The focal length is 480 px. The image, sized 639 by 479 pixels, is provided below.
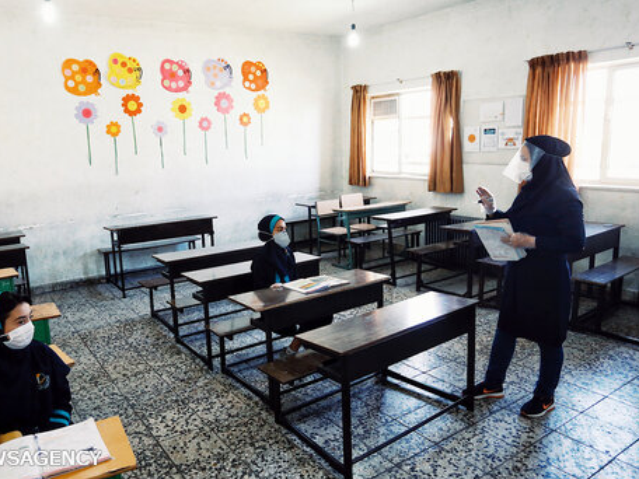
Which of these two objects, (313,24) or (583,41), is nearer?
(583,41)

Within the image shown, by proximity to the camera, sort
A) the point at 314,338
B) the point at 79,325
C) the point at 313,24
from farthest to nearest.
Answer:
the point at 313,24 > the point at 79,325 > the point at 314,338

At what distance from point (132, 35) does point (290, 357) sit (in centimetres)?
497

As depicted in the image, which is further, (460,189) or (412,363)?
(460,189)

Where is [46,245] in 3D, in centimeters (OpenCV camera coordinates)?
(-333, 8, 561)

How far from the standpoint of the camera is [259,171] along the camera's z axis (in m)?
7.32

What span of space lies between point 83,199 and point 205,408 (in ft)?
12.9

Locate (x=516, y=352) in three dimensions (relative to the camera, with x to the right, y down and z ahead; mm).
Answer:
(1480, 855, 3844)

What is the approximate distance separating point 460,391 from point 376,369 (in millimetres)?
1016

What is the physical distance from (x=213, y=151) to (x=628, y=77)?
16.0 ft

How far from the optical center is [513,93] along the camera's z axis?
5832 millimetres

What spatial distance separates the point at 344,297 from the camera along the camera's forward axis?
3.20 metres

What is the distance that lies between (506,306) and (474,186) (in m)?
3.70

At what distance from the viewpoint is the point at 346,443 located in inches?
91.3

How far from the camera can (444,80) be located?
6398 mm

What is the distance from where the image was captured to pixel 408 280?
5.96 meters

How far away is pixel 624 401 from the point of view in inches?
123

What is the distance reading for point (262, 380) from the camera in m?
3.37

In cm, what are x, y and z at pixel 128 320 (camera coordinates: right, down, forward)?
(-189, 80, 463)

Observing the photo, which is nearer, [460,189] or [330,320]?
[330,320]

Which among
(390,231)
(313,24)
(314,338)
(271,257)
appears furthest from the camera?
(313,24)

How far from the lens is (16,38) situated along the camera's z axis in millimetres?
5153

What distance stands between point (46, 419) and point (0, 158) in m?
4.55
